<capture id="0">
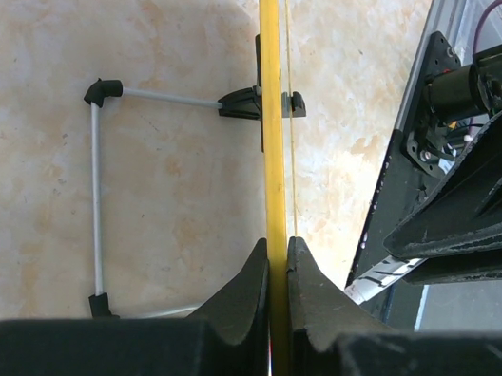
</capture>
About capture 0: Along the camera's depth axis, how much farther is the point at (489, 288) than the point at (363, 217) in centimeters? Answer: about 14 centimeters
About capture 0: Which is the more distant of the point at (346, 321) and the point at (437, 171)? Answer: the point at (437, 171)
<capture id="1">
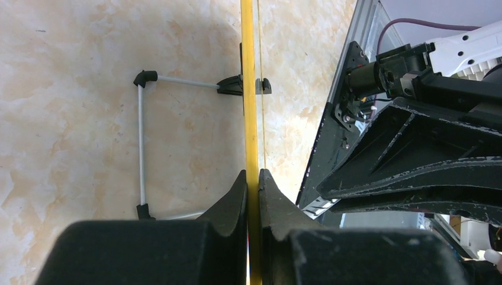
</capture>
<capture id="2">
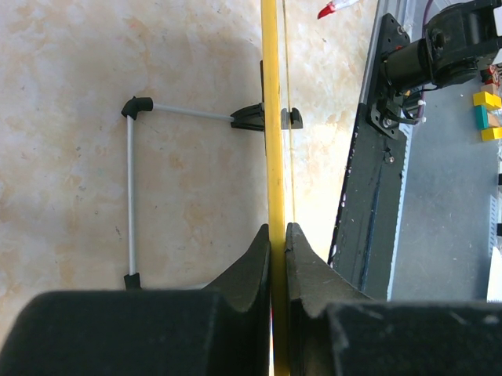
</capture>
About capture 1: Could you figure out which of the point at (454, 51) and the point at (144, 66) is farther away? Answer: the point at (454, 51)
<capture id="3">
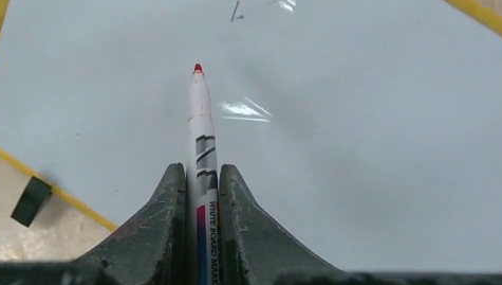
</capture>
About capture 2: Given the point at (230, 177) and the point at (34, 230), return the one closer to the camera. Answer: the point at (34, 230)
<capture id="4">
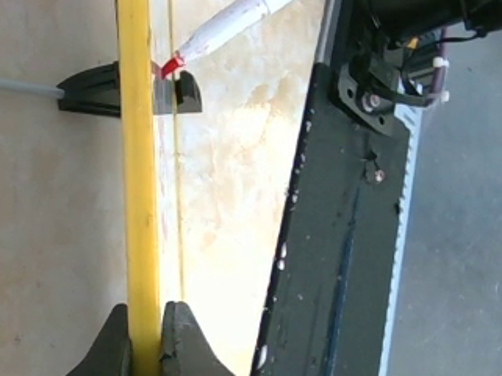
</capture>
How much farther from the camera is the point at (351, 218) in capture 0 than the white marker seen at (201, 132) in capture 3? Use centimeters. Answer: 27 centimeters
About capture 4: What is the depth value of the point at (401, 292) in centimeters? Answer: about 52 centimeters
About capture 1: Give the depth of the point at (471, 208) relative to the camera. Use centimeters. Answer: about 14 centimeters
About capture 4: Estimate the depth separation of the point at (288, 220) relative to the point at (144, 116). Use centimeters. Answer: about 32 centimeters
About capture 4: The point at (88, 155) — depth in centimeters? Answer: about 33 centimeters
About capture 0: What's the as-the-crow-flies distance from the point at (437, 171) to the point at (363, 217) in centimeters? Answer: about 15 centimeters
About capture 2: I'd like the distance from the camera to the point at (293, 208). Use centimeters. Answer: about 36 centimeters
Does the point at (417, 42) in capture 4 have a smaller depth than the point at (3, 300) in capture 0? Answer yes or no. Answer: no
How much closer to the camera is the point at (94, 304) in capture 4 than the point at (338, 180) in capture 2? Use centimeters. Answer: 10 centimeters
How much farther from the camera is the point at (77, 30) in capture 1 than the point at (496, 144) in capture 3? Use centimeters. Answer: 3 centimeters
